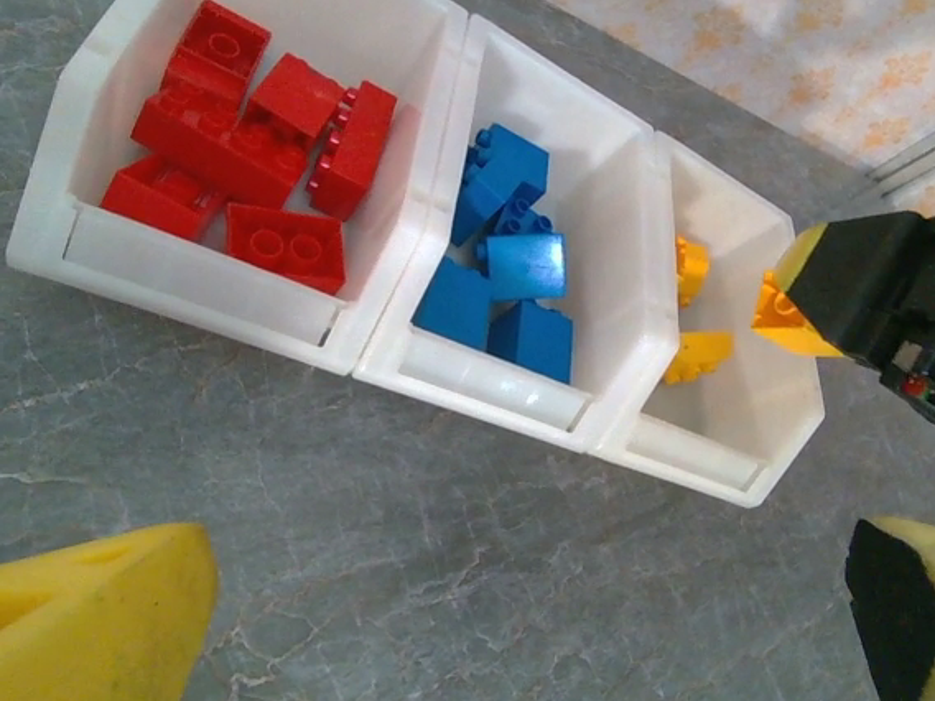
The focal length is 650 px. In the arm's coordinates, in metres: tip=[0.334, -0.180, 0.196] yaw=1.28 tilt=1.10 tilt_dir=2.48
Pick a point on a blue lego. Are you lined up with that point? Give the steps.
Blue lego: at (524, 264)
Going straight down, the gripper lands at: (224, 632)
Gap right in the picture ≈ 0.093 m
Gap up in the picture ≈ 0.164 m
Picture right, in the arm's axes = (cos(yaw), sin(yaw)) = (cos(1.28), sin(1.28)) = (0.287, 0.958)
Picture up, in the arm's axes = (-sin(yaw), cos(yaw)) = (-0.958, 0.287)
Move = gap right × picture right + gap up × picture up = 0.093 × (0.287, 0.958) + 0.164 × (-0.958, 0.287) = (-0.130, 0.136) m
Target = tip + move = (0.334, -0.180) + (-0.130, 0.136) = (0.204, -0.044) m
Length of the move = √((-0.130)² + 0.136²) = 0.188 m
Lined up (within 0.02 m)? 0.188 ≥ 0.02, so no
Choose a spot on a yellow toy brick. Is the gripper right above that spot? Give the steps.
Yellow toy brick: at (703, 349)
Going straight down, the gripper lands at: (224, 632)
Gap right in the picture ≈ 0.226 m
Gap up in the picture ≈ 0.158 m
Picture right, in the arm's axes = (cos(yaw), sin(yaw)) = (cos(1.28), sin(1.28)) = (0.287, 0.958)
Picture up, in the arm's axes = (-sin(yaw), cos(yaw)) = (-0.958, 0.287)
Move = gap right × picture right + gap up × picture up = 0.226 × (0.287, 0.958) + 0.158 × (-0.958, 0.287) = (-0.087, 0.262) m
Target = tip + move = (0.334, -0.180) + (-0.087, 0.262) = (0.247, 0.082) m
Length of the move = √((-0.087)² + 0.262²) = 0.276 m
Lined up (within 0.02 m)? 0.276 ≥ 0.02, so no
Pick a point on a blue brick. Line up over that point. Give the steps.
Blue brick: at (455, 305)
Going straight down, the gripper lands at: (224, 632)
Gap right in the picture ≈ 0.062 m
Gap up in the picture ≈ 0.134 m
Picture right, in the arm's axes = (cos(yaw), sin(yaw)) = (cos(1.28), sin(1.28)) = (0.287, 0.958)
Picture up, in the arm's axes = (-sin(yaw), cos(yaw)) = (-0.958, 0.287)
Move = gap right × picture right + gap up × picture up = 0.062 × (0.287, 0.958) + 0.134 × (-0.958, 0.287) = (-0.111, 0.098) m
Target = tip + move = (0.334, -0.180) + (-0.111, 0.098) = (0.223, -0.082) m
Length of the move = √((-0.111)² + 0.098²) = 0.148 m
Lined up before the move (within 0.02 m)? 0.148 ≥ 0.02, so no
